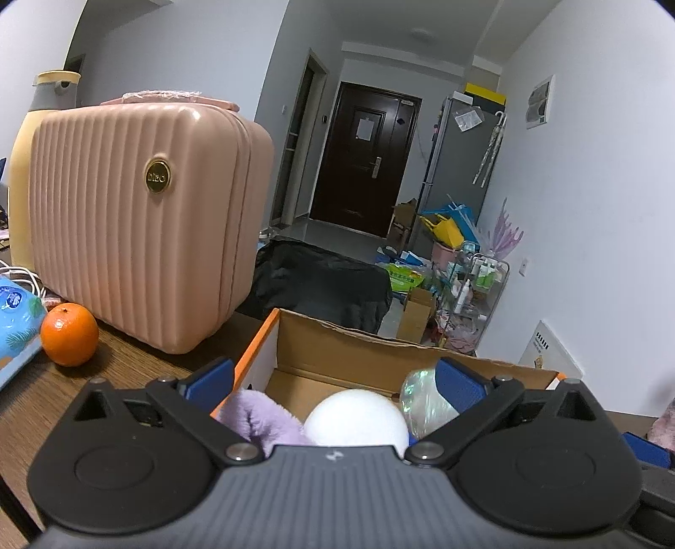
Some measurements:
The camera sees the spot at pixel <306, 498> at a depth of 0.046 m.
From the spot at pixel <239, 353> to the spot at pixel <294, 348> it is 0.068 m.
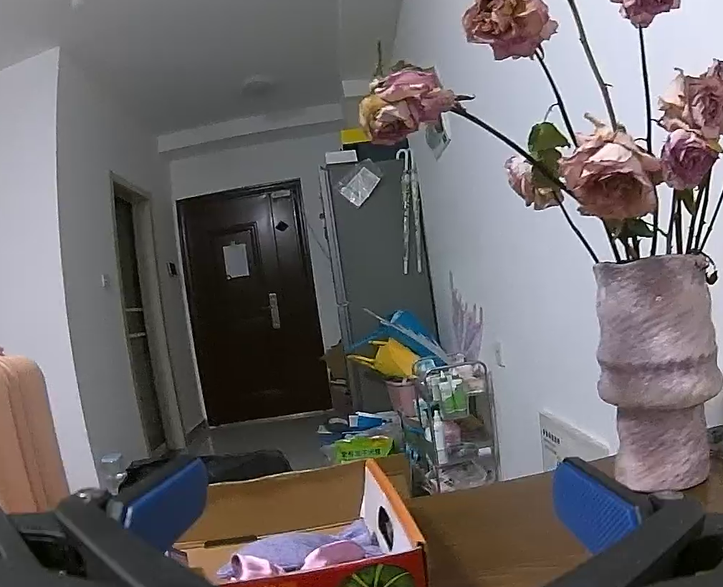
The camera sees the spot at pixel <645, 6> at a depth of 0.327 m.
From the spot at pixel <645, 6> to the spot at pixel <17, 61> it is 3.431 m.
